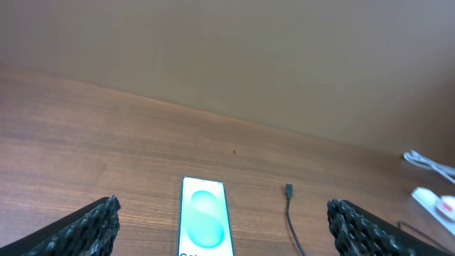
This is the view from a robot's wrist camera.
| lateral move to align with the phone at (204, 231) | 3.0 cm left |
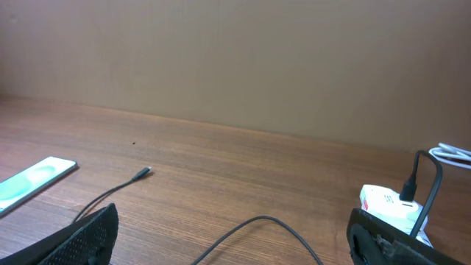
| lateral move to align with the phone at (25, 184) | 33.9 cm left |
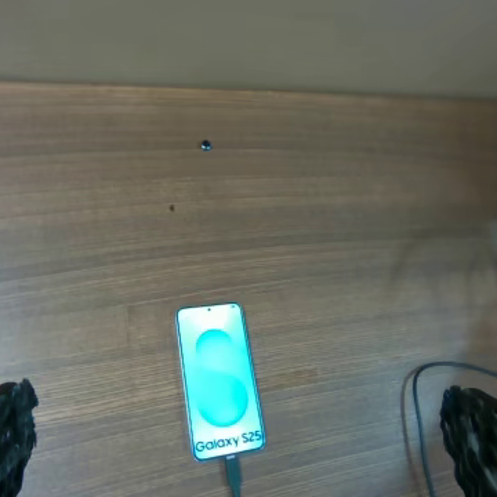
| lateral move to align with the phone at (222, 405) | 2.3 cm left |
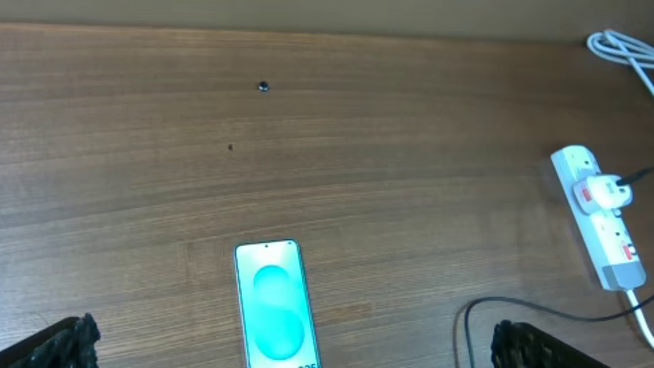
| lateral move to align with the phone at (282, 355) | 2.0 cm left |
